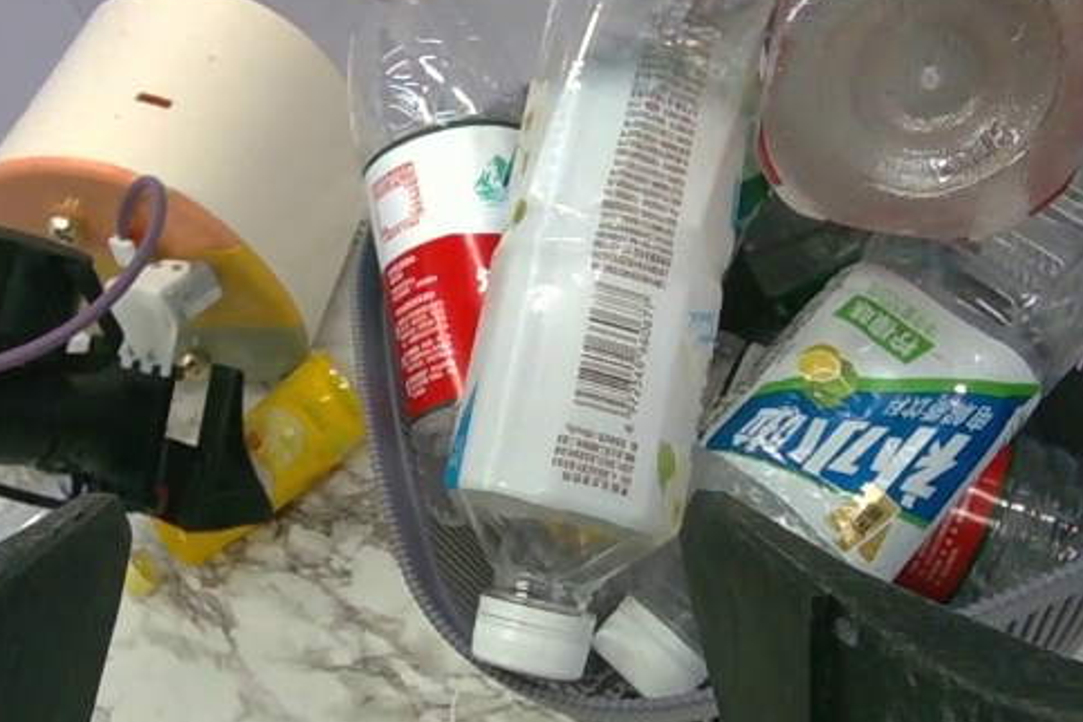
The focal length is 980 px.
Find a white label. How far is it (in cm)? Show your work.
Location: (889, 397)
Edges: (783, 344), (961, 491)
Apparent size = sqrt((961 - 783)**2 + (491 - 344)**2) = 231 px
True size ~ 5.8 cm
Depth = focal length * true size / apparent size = 980 * 5.8 / 231 = 24.6 cm
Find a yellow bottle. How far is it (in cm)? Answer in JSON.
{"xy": [308, 415], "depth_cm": 65.0}
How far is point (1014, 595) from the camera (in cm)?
22.6
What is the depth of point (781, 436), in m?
0.255
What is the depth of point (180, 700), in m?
0.644
